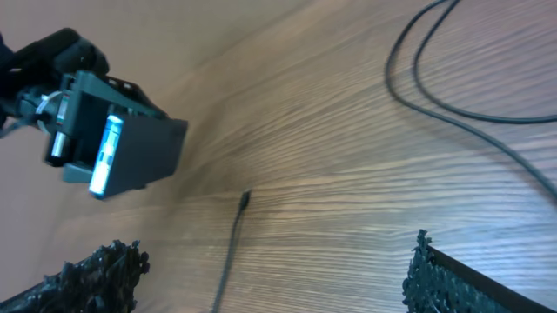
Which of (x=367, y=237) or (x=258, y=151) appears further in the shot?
(x=258, y=151)

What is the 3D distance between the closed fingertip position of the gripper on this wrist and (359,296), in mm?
209

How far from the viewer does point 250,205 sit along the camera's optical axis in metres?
0.398

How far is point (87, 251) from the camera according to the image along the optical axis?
2.108 ft

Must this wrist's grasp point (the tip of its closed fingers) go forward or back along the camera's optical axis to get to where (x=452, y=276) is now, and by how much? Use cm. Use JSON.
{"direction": "back", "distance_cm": 2.2}

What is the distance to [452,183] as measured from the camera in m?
0.256

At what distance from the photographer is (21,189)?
2.644 feet

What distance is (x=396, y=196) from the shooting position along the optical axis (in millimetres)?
282

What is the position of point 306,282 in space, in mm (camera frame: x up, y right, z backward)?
(-135, 33, -299)

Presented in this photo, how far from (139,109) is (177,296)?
27.7 cm

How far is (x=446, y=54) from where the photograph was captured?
0.318m

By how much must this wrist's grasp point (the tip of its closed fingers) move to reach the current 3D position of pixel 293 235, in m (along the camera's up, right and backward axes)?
(-0.060, 0.021, -0.239)

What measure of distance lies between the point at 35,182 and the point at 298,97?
0.864m

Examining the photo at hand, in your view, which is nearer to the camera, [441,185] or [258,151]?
[441,185]

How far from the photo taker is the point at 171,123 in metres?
0.311

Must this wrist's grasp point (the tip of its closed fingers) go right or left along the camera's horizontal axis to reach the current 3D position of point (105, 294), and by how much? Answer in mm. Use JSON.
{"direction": "left", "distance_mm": 48}

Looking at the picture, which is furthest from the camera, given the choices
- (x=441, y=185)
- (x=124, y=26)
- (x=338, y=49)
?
(x=124, y=26)

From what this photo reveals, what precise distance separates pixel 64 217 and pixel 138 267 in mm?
956

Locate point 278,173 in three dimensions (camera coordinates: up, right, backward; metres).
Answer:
(-0.025, 0.003, -0.392)

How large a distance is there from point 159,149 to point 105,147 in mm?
72

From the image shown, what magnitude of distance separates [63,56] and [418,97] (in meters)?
0.420

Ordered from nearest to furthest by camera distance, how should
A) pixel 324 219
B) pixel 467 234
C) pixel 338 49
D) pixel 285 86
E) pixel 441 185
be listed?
1. pixel 467 234
2. pixel 441 185
3. pixel 324 219
4. pixel 338 49
5. pixel 285 86

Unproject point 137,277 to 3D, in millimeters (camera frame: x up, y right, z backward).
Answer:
(-41, -47, -94)

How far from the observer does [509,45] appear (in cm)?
28.0

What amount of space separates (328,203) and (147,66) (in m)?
0.671

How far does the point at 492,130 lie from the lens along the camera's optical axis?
25.6 centimetres

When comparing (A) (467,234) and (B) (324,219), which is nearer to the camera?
(A) (467,234)
